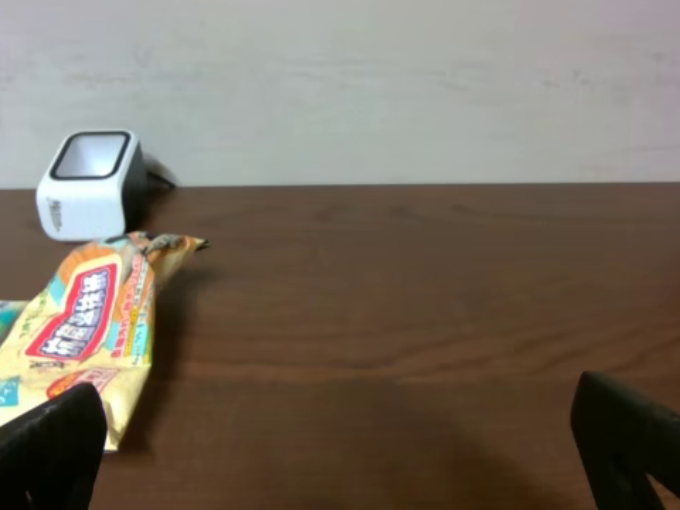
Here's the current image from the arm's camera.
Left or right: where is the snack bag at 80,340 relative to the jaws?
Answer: left
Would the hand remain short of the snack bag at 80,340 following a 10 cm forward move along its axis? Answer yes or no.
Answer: yes
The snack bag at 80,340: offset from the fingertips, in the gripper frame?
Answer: 16.8 cm to the left, 10.9 cm down and 18.1 cm forward
